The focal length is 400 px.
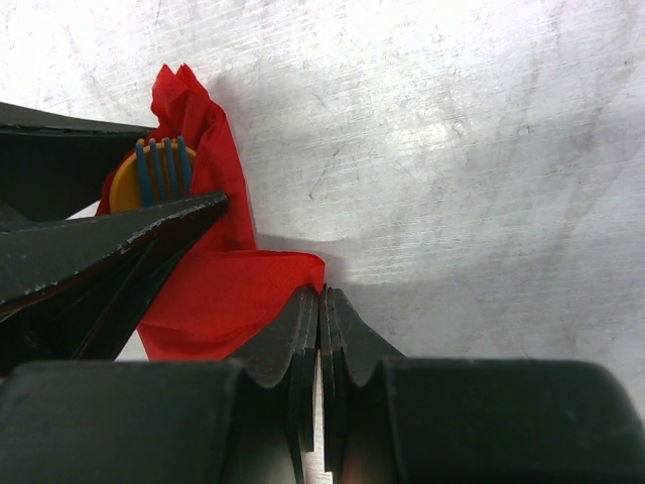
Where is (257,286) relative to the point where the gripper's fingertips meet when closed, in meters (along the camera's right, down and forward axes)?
(-0.021, -0.001, 0.003)

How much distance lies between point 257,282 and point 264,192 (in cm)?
3.6

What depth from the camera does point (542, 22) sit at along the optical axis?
0.115m

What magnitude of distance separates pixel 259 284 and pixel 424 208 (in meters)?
0.067

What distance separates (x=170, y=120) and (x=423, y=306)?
120 mm

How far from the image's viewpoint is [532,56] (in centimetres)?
11.8

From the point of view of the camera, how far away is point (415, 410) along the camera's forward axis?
32 mm

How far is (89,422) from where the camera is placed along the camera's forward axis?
0.098 ft

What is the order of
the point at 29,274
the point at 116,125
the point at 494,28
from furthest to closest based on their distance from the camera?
1. the point at 116,125
2. the point at 494,28
3. the point at 29,274

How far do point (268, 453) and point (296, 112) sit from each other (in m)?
0.122

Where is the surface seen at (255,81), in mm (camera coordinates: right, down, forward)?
(-25, -61, 152)

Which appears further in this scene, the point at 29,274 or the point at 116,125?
the point at 116,125

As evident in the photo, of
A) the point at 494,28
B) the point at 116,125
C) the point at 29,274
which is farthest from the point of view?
the point at 116,125

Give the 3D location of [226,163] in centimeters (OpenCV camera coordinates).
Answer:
(-3.6, -3.0, 15.3)

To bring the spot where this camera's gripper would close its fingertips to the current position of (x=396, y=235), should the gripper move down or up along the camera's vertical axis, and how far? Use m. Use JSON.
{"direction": "up", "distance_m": 0.021}

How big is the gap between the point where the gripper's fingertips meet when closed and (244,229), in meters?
0.037

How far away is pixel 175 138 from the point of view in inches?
6.13

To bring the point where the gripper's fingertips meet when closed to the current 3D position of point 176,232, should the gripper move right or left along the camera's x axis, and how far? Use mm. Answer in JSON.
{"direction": "left", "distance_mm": 45}

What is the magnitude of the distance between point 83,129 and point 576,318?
17.1 centimetres

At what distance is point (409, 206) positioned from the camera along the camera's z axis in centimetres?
13.9

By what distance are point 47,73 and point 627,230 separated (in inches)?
9.78

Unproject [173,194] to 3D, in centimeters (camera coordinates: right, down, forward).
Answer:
(-5.6, -1.8, 15.1)

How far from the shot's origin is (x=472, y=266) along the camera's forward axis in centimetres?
13.5

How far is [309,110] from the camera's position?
14.6 cm

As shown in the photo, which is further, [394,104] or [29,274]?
[394,104]

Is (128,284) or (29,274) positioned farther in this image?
(128,284)

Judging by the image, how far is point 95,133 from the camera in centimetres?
13.2
